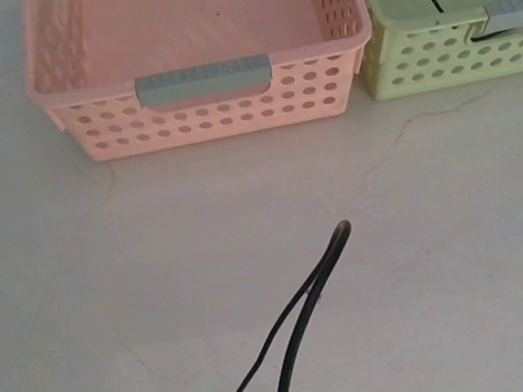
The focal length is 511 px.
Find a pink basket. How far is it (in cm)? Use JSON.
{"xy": [202, 81], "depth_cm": 29.4}
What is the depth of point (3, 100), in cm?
39.9
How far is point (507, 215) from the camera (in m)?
0.344
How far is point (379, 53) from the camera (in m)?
0.330
